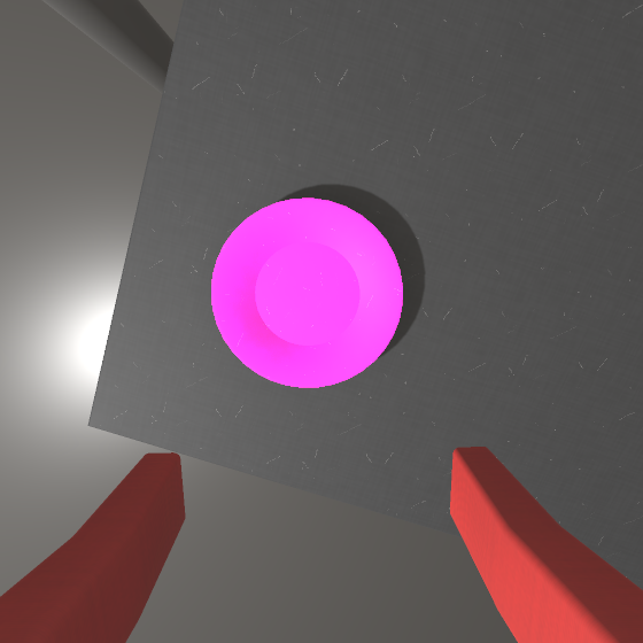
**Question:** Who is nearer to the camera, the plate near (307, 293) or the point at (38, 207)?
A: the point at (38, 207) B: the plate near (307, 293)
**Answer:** B

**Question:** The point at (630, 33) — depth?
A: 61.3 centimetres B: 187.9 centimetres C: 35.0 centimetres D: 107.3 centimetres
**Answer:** C

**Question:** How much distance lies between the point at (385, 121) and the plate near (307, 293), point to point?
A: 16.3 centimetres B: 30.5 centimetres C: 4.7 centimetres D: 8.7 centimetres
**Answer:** A

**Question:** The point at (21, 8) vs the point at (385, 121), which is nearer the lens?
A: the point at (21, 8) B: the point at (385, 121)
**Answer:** B

